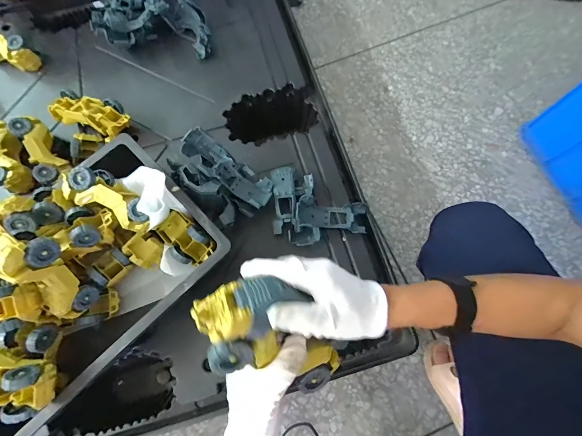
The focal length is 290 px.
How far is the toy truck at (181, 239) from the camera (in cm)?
50.0
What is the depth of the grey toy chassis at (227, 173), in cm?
54.4
